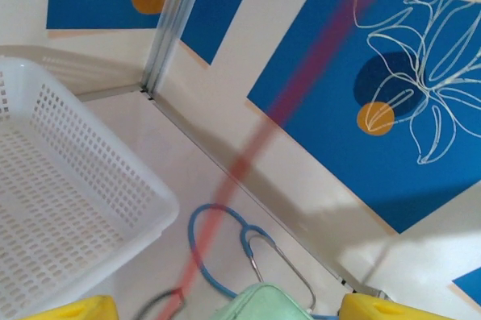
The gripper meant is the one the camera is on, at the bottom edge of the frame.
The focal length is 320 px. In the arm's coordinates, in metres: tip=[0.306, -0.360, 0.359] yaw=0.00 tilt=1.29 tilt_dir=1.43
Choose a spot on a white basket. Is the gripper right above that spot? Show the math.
White basket: pixel (64, 205)
Spot straight below the gripper: below the image
Gap right in the image: about -0.104 m
Gap up in the image: about 0.278 m
Image right, in the arm's axes = (cos(yaw), sin(yaw)) = (cos(0.00), sin(0.00)) = (1.000, 0.000)
Image up, in the arm's axes = (-sin(yaw), cos(yaw)) = (0.000, 1.000)
Move = gap right * image right + gap up * image up = -0.104 * (1.000, 0.000) + 0.278 * (0.000, 1.000) = (-0.104, 0.278) m
Goal = tip + move = (0.306, -0.360) + (-0.104, 0.278) = (0.202, -0.082) m
Distance to move = sqrt((-0.104)^2 + 0.278^2) = 0.297 m
Lined up (within 0.02 m)? 0.297 >= 0.02, so no
